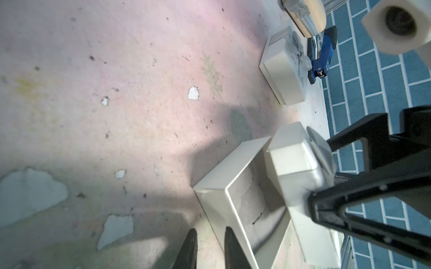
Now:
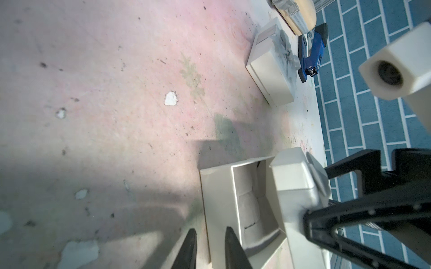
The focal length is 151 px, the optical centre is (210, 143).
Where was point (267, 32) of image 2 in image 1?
[280, 33]
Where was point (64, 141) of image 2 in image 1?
[107, 126]
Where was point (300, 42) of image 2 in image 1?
[309, 45]
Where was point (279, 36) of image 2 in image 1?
[292, 37]
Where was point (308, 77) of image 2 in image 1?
[317, 78]
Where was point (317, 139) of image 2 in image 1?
hidden
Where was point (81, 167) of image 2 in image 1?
[120, 150]
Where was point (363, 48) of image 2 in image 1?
[372, 51]
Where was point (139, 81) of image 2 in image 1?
[167, 75]
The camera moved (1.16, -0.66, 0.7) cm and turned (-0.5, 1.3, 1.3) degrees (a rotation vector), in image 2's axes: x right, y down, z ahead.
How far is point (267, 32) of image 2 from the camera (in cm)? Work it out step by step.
Same point in image 1: (280, 33)
Lens distortion: small, but non-square pixels can throw off triangulation
Depth by eye: about 19.1 cm
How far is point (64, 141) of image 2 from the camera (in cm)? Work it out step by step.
Same point in image 1: (107, 126)
Lens distortion: small
Corrected for the turn = (107, 126) rotated by (0.5, -1.3, -1.3) degrees = (101, 127)
Disparity in x = 101 - 64 = 37 px
Pixels from centre = 101 - 210 = -109 px
Depth = (focal length * move right - pixels from centre * move ahead) / disparity = (151 * 1.16 - (-109) * 0.7) / 37 = (175.16 - (-76.3)) / 37 = 251.46 / 37 = 6.8 cm
